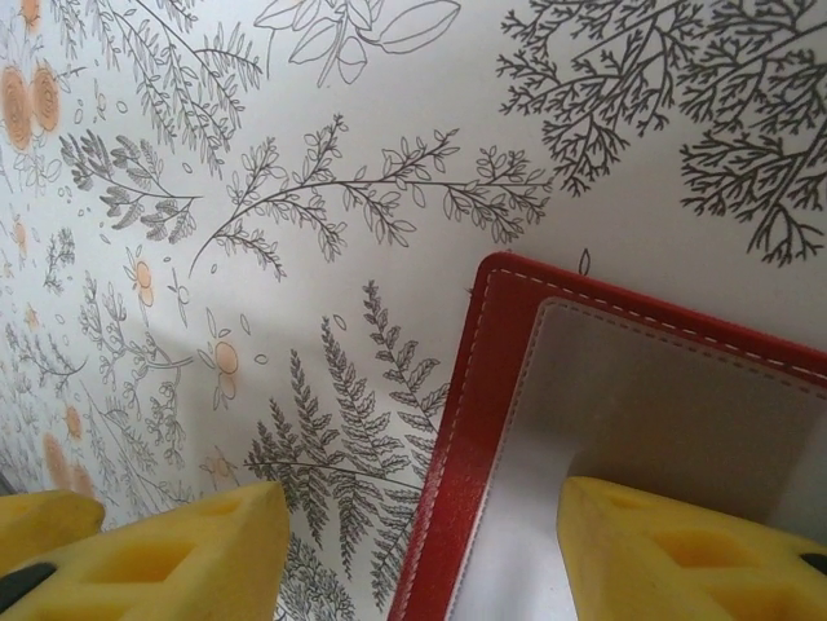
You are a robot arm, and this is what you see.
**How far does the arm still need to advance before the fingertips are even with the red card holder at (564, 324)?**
1.1 centimetres

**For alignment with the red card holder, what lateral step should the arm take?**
2.5 centimetres to the right

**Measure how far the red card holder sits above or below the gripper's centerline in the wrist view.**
3.1 centimetres up

